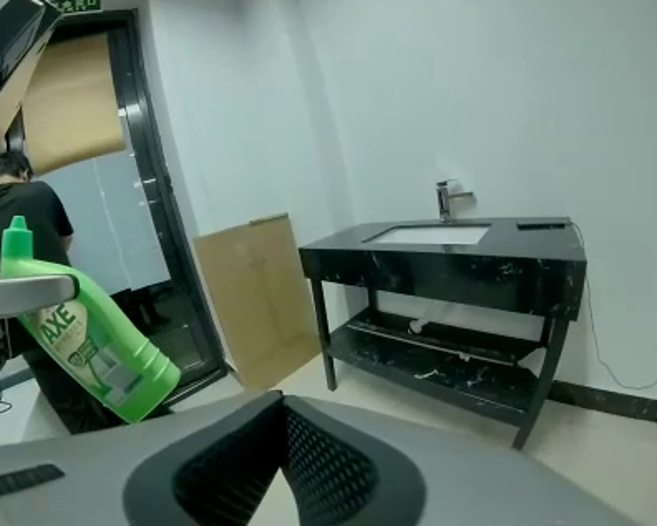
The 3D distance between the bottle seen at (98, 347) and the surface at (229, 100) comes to 55.5 inches.
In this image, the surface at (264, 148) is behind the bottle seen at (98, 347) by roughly 45.8 inches.
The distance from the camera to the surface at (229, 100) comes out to 45.2 inches.
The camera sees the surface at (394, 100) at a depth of 40.8 inches.
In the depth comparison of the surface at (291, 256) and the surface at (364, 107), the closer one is the surface at (364, 107).
